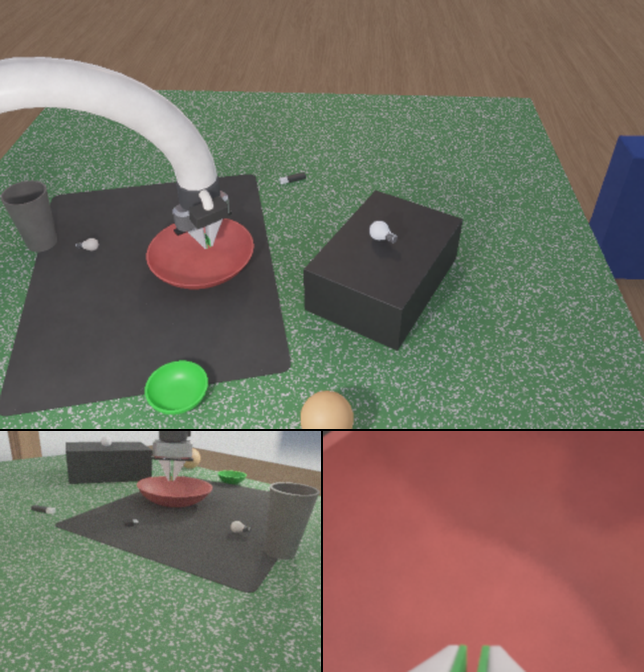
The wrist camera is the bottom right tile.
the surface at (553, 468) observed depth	118 mm
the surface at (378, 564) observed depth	136 mm
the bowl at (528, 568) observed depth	137 mm
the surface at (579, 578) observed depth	136 mm
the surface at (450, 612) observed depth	143 mm
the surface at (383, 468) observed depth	114 mm
